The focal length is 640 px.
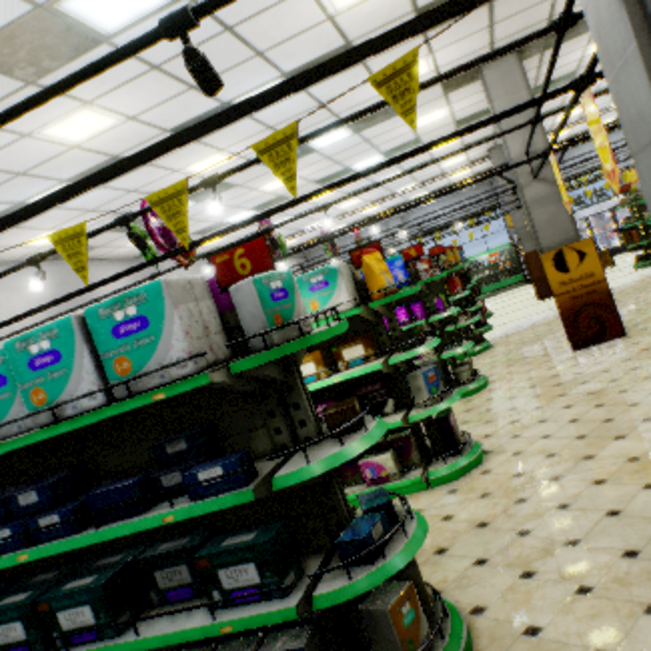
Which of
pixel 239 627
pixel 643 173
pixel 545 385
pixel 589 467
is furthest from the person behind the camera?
pixel 545 385

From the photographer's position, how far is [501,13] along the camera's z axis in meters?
8.87

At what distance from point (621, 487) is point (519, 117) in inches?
309

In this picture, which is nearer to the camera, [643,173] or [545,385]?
[643,173]

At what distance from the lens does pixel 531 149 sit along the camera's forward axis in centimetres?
1098

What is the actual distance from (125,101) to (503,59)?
21.9 feet

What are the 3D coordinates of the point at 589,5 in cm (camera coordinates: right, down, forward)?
(104, -126, 257)

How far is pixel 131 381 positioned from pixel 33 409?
609mm

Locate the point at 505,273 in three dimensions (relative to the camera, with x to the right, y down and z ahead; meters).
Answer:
(8.18, -2.32, 29.21)

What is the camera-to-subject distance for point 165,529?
3.82 m

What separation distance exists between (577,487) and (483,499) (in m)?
0.81

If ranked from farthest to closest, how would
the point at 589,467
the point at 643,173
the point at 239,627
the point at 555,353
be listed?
1. the point at 555,353
2. the point at 589,467
3. the point at 239,627
4. the point at 643,173

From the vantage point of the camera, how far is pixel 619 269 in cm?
2110

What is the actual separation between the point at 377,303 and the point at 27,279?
9.46m

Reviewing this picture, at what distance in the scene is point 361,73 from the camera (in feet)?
30.3

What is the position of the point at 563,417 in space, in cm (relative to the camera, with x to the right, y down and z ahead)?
(264, 103, 709)

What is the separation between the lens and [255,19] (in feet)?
21.5

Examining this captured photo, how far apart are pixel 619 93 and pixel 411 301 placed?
309 inches

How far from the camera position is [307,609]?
3087 millimetres

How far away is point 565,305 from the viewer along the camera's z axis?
10.5 metres

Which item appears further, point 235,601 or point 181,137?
point 235,601

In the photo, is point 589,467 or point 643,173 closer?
point 643,173

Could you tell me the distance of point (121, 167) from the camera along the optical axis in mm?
2860
